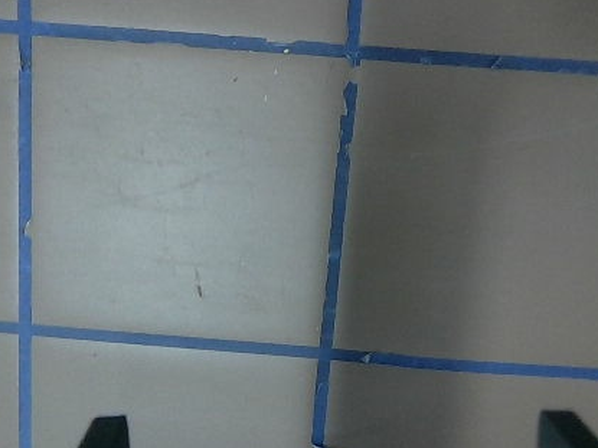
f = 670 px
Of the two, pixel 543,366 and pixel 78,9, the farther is pixel 543,366.
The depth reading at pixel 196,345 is 54 centimetres.
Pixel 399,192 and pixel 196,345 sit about 20 centimetres from each other.
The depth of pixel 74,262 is 52 centimetres.
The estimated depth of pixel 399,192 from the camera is 50 centimetres.
